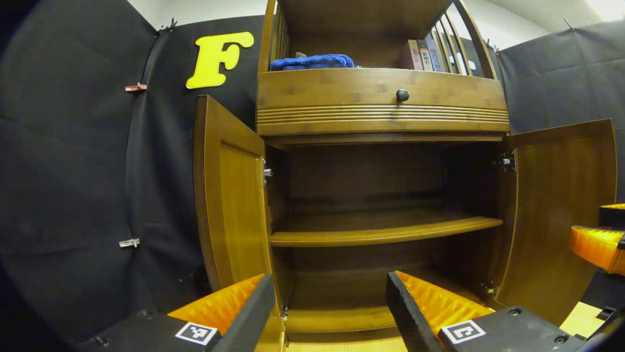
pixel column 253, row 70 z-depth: 0.879 meters
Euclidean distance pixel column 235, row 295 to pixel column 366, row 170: 0.709 meters
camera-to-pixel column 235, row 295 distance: 0.117 meters
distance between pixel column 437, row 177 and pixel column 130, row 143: 1.208 meters
